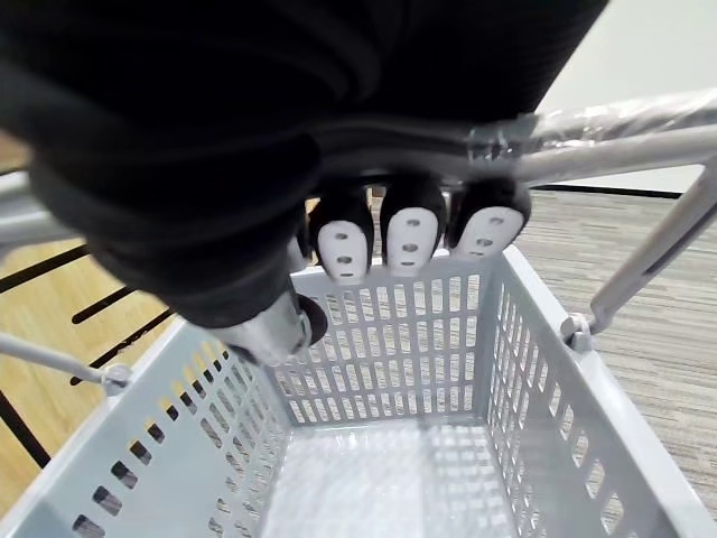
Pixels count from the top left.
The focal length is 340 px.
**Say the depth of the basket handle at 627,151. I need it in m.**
0.066

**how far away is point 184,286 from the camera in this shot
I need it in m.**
0.061

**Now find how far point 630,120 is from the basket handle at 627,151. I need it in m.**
0.006

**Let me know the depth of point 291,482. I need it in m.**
0.322

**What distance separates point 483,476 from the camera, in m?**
0.298

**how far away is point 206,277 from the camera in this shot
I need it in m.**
0.060

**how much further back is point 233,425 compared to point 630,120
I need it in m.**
0.212

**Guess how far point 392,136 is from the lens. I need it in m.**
0.068

